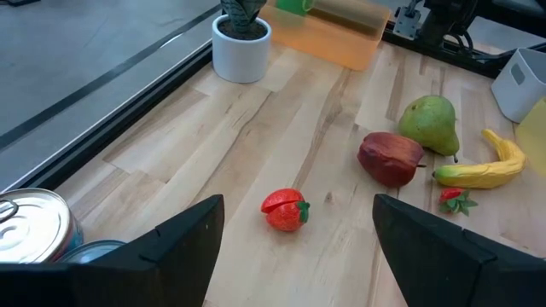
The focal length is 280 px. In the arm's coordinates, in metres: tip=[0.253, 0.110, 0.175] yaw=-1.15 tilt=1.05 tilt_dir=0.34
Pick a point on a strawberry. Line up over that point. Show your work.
Strawberry: pixel (287, 217)
Where the gripper would land: below the picture
Error right in the picture ≈ 0.022 m
Error up in the picture ≈ 0.079 m
Picture right, in the arm's axes = (cos(yaw), sin(yaw)) = (cos(-1.15), sin(-1.15)) = (0.408, -0.913)
Picture up, in the arm's axes = (-sin(yaw), cos(yaw)) = (0.913, 0.408)
Move = error right · picture right + error up · picture up = 0.022 · (0.408, -0.913) + 0.079 · (0.913, 0.408) = (0.081, 0.012) m
Goal = tip + move = (0.253, 0.110) + (0.081, 0.012) = (0.334, 0.122) m
Distance to move = √(0.081² + 0.012²) = 0.082 m
Lined up before moving (within 0.02 m)? 0.082 ≥ 0.02, so no
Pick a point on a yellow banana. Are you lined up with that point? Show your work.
Yellow banana: pixel (480, 176)
Where the gripper would land: below the picture
Error right in the picture ≈ 0.290 m
Error up in the picture ≈ 0.161 m
Picture right, in the arm's axes = (cos(yaw), sin(yaw)) = (cos(-1.15), sin(-1.15)) = (0.408, -0.913)
Picture up, in the arm's axes = (-sin(yaw), cos(yaw)) = (0.913, 0.408)
Move = error right · picture right + error up · picture up = 0.290 · (0.408, -0.913) + 0.161 · (0.913, 0.408) = (0.265, -0.199) m
Goal = tip + move = (0.253, 0.110) + (0.265, -0.199) = (0.518, -0.089) m
Distance to move = √(0.265² + (-0.199)²) = 0.331 m
Lined up (within 0.02 m)? 0.331 ≥ 0.02, so no
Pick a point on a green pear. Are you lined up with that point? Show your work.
Green pear: pixel (427, 120)
Where the gripper would land: below the picture
Error right in the picture ≈ 0.224 m
Error up in the picture ≈ 0.231 m
Picture right, in the arm's axes = (cos(yaw), sin(yaw)) = (cos(-1.15), sin(-1.15)) = (0.408, -0.913)
Picture up, in the arm's axes = (-sin(yaw), cos(yaw)) = (0.913, 0.408)
Move = error right · picture right + error up · picture up = 0.224 · (0.408, -0.913) + 0.231 · (0.913, 0.408) = (0.302, -0.110) m
Goal = tip + move = (0.253, 0.110) + (0.302, -0.110) = (0.555, 0.000) m
Distance to move = √(0.302² + (-0.110)²) = 0.321 m
Lined up (within 0.02 m)? 0.321 ≥ 0.02, so no
